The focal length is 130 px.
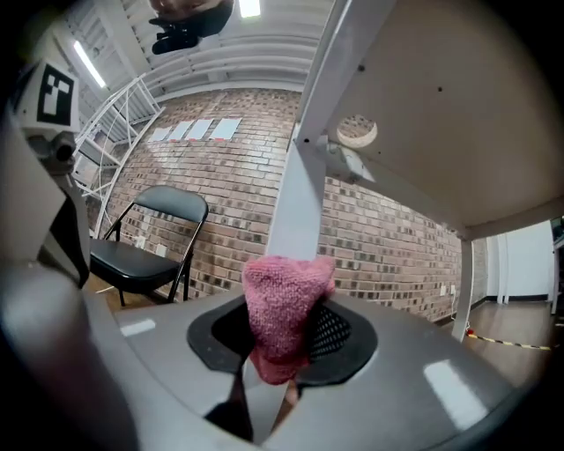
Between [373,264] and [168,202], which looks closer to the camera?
[168,202]

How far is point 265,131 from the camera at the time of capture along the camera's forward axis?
101.2 centimetres

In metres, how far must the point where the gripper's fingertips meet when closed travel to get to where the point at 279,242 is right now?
0.044

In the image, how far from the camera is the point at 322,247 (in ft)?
2.568

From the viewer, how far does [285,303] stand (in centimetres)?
6.6

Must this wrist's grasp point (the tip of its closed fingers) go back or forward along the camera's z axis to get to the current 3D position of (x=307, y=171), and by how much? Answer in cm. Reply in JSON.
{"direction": "forward", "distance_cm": 4.7}

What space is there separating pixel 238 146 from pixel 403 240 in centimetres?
148.5

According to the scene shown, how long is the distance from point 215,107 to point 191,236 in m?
1.406

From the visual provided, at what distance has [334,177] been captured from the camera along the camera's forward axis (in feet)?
0.675

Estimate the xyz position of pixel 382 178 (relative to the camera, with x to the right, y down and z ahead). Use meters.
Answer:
(0.170, -0.075, 0.197)

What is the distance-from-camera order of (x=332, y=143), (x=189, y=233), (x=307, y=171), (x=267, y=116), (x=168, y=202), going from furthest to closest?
(x=267, y=116) > (x=189, y=233) > (x=168, y=202) > (x=332, y=143) > (x=307, y=171)

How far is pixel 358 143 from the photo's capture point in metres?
0.189

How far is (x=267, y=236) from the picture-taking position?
2.579 ft

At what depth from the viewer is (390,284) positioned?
733 mm

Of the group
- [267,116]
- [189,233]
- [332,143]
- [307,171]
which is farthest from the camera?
[267,116]

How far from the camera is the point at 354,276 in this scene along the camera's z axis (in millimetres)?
744

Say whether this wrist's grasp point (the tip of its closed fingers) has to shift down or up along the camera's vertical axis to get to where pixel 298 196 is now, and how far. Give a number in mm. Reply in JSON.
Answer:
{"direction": "up", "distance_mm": 80}

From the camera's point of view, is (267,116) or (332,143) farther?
(267,116)

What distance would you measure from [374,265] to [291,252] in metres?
0.898

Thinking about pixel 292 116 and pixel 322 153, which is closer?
pixel 322 153

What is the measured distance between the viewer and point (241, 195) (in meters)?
0.849

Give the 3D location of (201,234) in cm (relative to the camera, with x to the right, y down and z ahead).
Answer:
(-52.9, 8.6, 76.6)

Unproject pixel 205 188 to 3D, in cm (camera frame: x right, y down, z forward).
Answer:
(-55.8, -23.6, 85.1)

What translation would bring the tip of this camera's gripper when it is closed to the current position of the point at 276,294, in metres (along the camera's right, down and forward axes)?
(0.002, -0.013, -0.040)

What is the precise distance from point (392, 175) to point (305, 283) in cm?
26.3

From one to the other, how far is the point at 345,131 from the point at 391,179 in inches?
48.78

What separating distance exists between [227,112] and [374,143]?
5.032 feet
